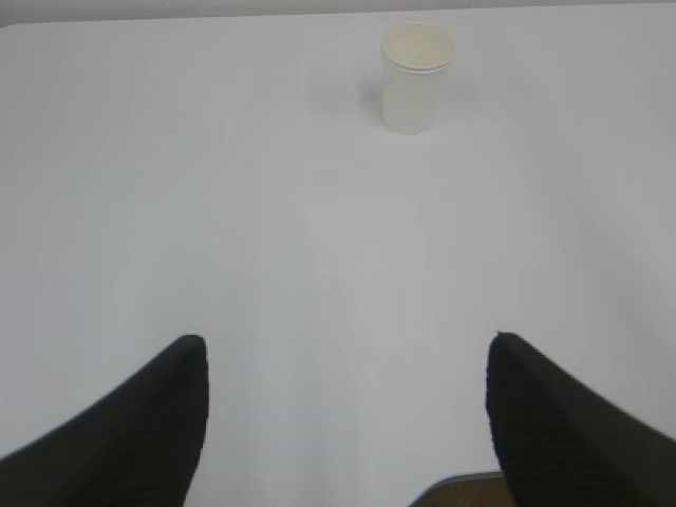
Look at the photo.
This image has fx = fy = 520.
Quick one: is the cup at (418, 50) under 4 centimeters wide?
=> No
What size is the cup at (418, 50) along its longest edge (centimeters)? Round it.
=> ~10 centimeters
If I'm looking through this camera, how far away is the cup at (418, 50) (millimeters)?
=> ~509 millimeters
